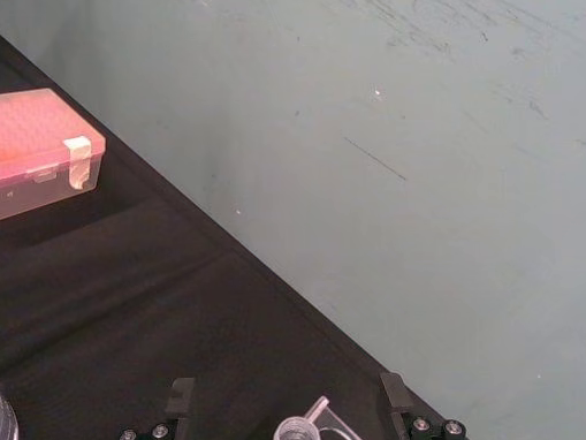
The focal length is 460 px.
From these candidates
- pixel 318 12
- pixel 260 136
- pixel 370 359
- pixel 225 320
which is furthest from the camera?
pixel 260 136

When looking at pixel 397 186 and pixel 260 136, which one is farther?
pixel 260 136

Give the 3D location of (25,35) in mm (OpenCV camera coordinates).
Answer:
(-673, -467, 1105)

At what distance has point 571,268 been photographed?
2.014 ft

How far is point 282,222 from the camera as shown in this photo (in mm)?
865

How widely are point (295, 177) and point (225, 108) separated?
0.183 m

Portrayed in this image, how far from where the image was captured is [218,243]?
41.9 centimetres

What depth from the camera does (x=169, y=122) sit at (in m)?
0.925

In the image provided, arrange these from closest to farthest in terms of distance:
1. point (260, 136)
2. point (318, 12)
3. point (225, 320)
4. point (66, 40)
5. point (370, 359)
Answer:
point (225, 320) < point (370, 359) < point (318, 12) < point (260, 136) < point (66, 40)

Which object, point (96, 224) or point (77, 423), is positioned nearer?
point (77, 423)

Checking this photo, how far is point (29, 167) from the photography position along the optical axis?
320 mm

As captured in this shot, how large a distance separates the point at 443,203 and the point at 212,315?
0.439 metres

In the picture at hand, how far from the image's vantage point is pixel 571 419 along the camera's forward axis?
2.260 feet

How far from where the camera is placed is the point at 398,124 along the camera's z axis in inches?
26.51

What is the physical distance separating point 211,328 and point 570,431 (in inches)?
25.11

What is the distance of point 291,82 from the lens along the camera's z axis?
73.9 cm

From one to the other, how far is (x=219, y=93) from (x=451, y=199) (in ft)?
1.452

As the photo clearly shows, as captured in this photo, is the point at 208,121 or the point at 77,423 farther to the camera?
the point at 208,121

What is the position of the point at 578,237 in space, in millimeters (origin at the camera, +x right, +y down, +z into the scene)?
(362, 23, 595)

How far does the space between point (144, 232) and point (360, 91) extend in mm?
425

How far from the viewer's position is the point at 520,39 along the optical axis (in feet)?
1.818

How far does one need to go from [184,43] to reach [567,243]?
68.9 centimetres

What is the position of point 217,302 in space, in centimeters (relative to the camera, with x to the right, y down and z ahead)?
(-6.3, 6.8, 37.1)
